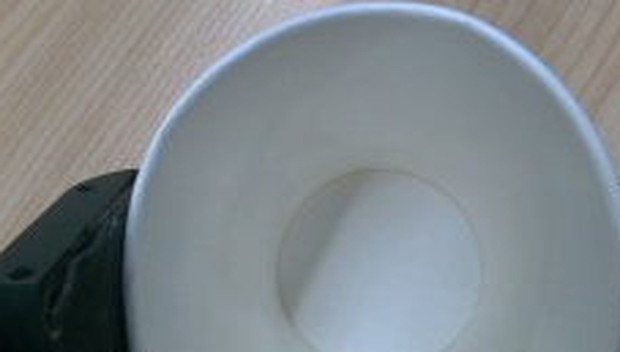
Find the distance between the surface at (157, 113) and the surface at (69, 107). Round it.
About 3 centimeters.
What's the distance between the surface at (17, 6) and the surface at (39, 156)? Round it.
About 5 centimeters.
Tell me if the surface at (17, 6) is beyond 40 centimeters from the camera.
No.
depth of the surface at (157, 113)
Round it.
About 17 centimeters.
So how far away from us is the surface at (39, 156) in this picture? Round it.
About 17 centimeters.
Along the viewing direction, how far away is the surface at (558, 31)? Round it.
About 17 centimeters.
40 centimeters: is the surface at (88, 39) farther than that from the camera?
No.
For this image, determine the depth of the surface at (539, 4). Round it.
About 17 centimeters.
